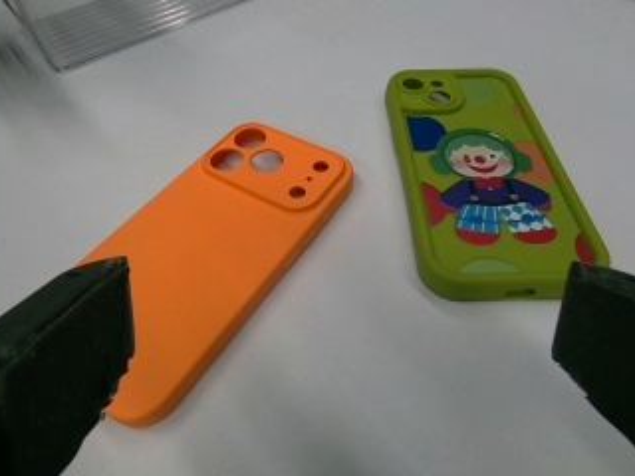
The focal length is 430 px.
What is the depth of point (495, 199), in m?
0.195
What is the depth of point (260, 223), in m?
0.193
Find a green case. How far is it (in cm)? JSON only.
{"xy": [503, 229], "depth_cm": 18.4}
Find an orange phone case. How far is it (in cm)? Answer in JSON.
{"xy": [219, 233], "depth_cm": 19.1}
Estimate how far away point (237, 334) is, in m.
0.173
